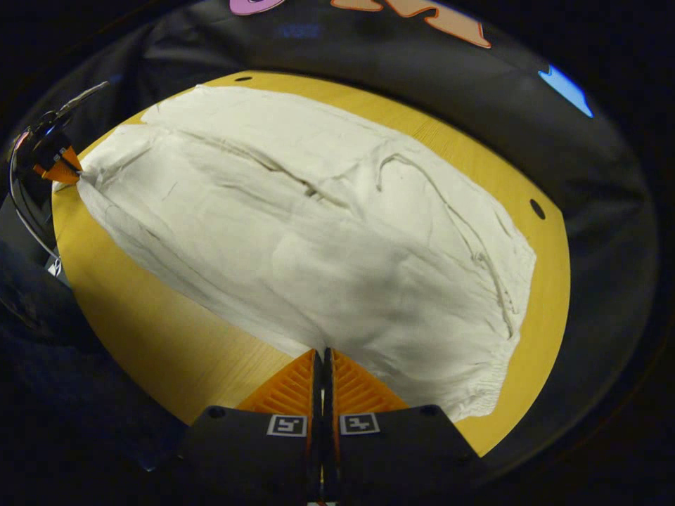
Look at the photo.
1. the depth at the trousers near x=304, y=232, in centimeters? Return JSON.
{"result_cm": 20.8}
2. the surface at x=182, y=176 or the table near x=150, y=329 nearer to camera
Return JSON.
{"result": "table near x=150, y=329"}
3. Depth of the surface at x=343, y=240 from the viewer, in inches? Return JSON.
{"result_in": 8.2}
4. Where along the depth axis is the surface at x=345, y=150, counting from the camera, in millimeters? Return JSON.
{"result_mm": 267}
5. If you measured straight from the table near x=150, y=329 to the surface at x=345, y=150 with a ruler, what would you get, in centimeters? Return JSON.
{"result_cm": 32.4}
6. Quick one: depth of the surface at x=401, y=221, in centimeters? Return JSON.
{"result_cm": 22.9}
